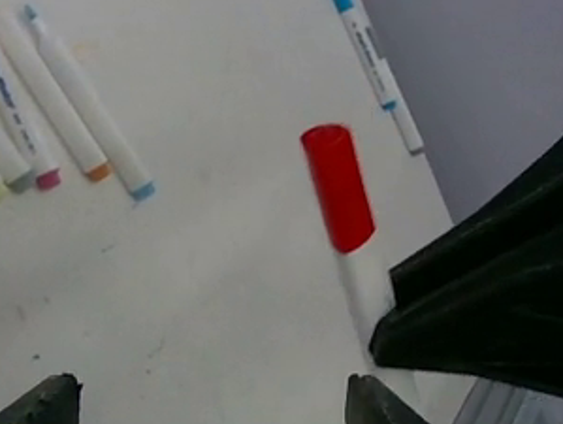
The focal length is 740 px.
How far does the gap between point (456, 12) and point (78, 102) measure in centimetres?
42.3

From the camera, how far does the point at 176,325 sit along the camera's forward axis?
0.40m

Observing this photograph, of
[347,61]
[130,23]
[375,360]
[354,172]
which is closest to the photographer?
[354,172]

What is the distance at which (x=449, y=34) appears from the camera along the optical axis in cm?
69.3

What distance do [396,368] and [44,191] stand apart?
0.22 m

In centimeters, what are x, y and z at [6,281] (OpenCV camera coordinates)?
(-12.2, 3.1, 32.2)

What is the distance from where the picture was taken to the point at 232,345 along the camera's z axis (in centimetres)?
42.5

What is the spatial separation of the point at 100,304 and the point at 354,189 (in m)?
0.22

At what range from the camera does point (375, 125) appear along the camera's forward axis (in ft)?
2.09

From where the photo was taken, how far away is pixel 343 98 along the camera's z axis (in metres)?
0.60

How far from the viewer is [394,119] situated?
66.6 cm

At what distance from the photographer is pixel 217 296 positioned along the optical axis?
0.43 meters

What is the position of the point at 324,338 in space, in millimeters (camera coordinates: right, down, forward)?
(29, 87, 500)

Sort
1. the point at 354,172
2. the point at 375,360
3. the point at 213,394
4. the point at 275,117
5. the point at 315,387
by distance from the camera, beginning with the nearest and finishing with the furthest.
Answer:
the point at 354,172
the point at 375,360
the point at 213,394
the point at 315,387
the point at 275,117

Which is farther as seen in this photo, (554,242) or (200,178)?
(200,178)

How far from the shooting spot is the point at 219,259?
1.431 feet

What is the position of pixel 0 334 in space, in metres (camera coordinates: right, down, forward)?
(-0.122, 0.053, 0.313)

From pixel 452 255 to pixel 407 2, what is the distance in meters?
0.55

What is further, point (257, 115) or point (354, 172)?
point (257, 115)

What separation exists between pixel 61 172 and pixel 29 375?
10.2cm

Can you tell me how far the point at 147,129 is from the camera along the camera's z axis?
1.372 ft

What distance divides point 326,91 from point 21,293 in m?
0.33

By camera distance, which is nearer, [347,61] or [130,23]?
[130,23]
